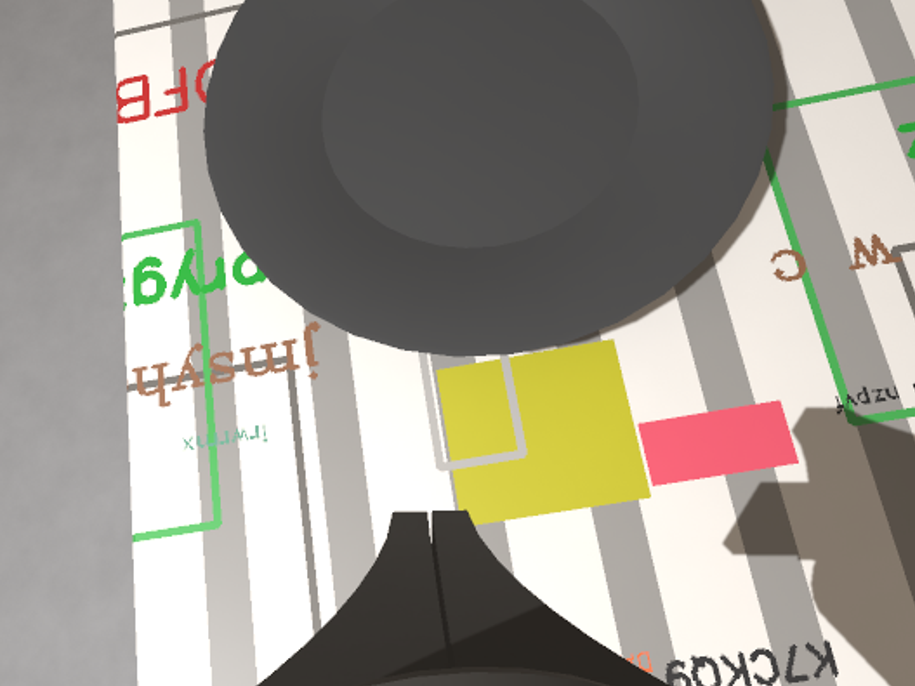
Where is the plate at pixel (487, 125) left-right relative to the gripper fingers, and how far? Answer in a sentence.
With respect to the gripper tips, the lateral displacement of the plate is 45 mm to the right.
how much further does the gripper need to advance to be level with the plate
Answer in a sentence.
Along the gripper's pointing direction, the plate lies ahead of the fingertips by 267 mm.
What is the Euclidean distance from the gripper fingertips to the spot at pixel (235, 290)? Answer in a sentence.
The distance separating the spot at pixel (235, 290) from the fingertips is 252 mm.
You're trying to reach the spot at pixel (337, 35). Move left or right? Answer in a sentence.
In the photo, the spot at pixel (337, 35) is found to the left of the gripper.
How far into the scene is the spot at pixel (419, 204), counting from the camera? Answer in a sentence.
The camera sees the spot at pixel (419, 204) at a depth of 380 mm.
